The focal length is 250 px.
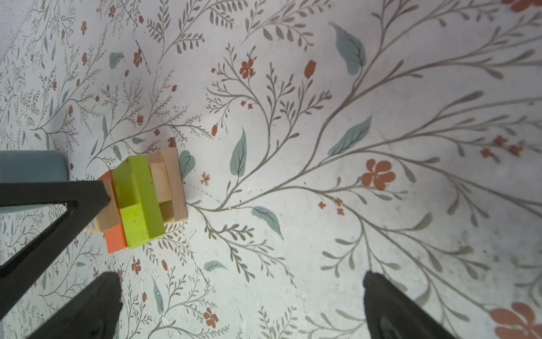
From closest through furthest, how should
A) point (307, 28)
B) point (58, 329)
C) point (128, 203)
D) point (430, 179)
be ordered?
1. point (58, 329)
2. point (430, 179)
3. point (307, 28)
4. point (128, 203)

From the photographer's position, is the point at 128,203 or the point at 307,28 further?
the point at 128,203

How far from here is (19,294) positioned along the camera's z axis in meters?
0.112

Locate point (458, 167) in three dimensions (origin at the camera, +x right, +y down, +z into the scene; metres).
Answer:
(0.084, -0.002, 0.125)

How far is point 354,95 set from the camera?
0.471ft

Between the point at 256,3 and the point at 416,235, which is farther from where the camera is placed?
the point at 256,3

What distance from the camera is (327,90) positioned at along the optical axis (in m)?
0.150

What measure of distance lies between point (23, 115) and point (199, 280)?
1.675 ft

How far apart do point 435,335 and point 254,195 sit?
122mm

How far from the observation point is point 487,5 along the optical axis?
0.376 ft

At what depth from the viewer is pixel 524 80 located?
11.2 centimetres

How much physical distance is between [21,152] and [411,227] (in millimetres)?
429

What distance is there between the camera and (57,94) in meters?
0.345

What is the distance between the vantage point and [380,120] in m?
0.139

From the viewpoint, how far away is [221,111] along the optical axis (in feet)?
0.625

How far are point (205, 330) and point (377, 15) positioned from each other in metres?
0.239

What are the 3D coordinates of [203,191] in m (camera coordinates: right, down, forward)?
(-0.056, 0.016, 0.205)

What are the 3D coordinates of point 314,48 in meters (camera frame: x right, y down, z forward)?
(0.026, -0.069, 0.152)

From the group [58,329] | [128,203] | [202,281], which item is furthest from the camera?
[202,281]

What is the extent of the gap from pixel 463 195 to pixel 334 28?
10.2cm

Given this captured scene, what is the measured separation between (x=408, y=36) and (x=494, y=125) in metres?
0.053

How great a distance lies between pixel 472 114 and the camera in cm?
12.1

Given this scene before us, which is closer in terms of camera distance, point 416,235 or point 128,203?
point 416,235
